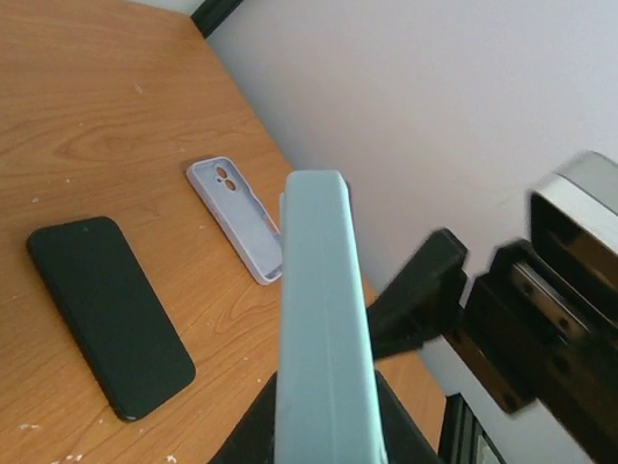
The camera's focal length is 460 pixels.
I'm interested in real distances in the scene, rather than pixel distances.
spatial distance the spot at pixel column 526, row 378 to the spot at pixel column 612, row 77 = 513 mm
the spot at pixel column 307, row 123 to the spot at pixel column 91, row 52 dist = 330 mm
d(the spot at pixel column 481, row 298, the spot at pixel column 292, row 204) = 155 mm
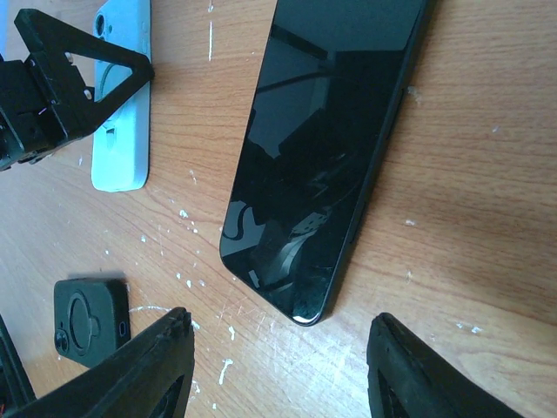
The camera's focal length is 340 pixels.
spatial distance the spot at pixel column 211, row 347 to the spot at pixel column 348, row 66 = 165 mm
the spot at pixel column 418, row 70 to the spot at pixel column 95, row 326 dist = 296 mm
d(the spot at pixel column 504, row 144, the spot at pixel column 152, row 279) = 223 mm
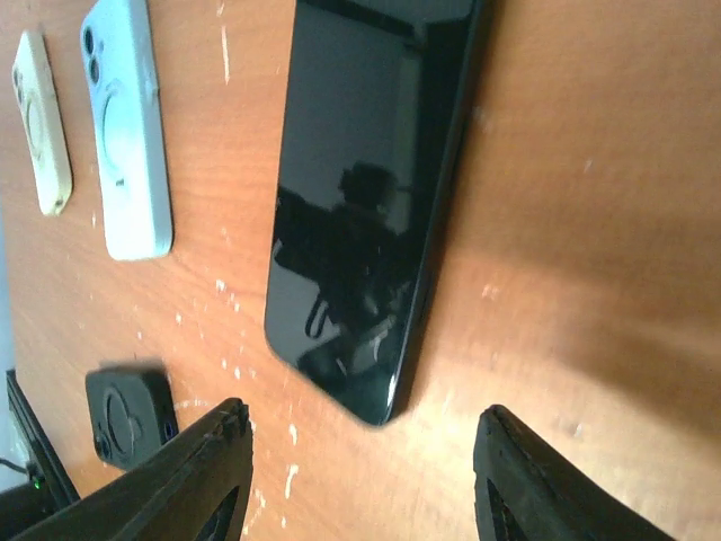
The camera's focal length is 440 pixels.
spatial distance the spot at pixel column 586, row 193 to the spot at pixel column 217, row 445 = 94 mm
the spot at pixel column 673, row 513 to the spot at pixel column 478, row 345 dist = 55 mm
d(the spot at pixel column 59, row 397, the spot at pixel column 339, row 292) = 506 mm
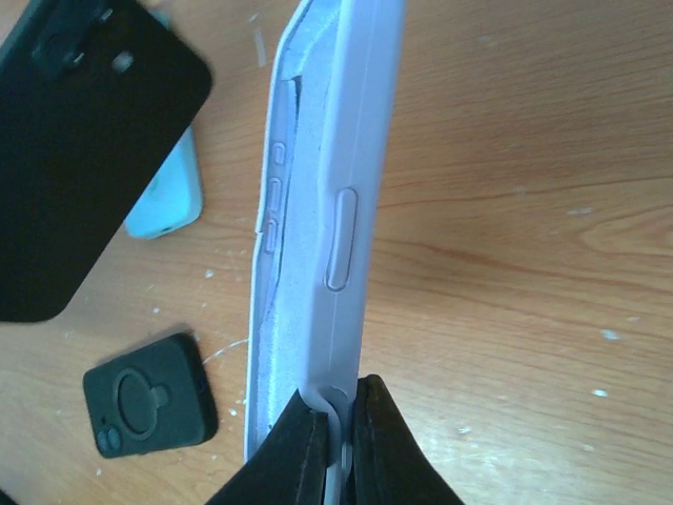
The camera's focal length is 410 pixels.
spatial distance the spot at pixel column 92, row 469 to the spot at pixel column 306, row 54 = 420 mm
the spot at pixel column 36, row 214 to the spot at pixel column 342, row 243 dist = 151 mm
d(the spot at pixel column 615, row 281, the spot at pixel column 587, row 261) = 12 mm
